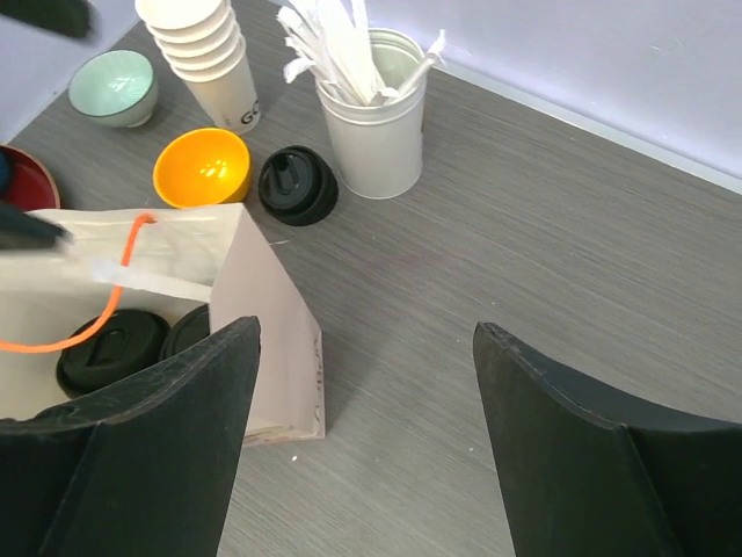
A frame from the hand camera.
[request] fingertips—the round black plastic lid at (x=124, y=347) distance? I need it in centimeters. Digits only.
[reply] 27.9
[request] Is the tool tip left of the white paper bag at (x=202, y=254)? Return a boolean.
[reply] False
[request] Ignoring left-right and up-down, how far ahead of the fingers along the gripper's pointing direction is the white paper bag? I need it in centimeters. Digits only.
[reply] 11.8
